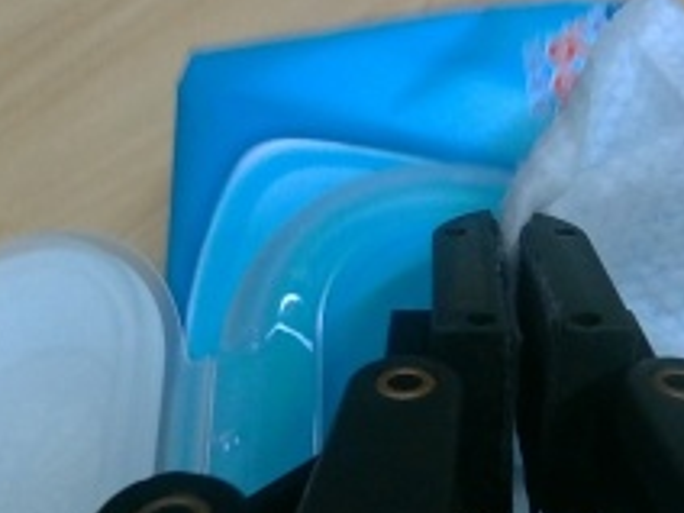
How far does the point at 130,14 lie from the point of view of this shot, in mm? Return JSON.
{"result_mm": 270}

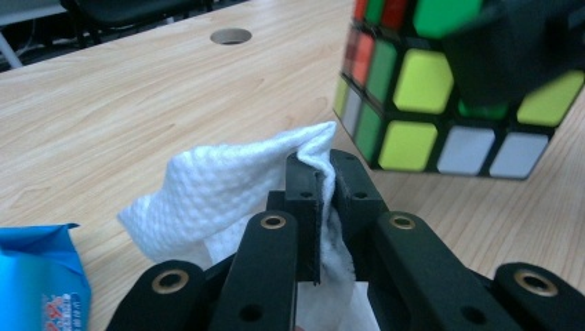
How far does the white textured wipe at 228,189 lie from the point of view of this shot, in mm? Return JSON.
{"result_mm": 113}

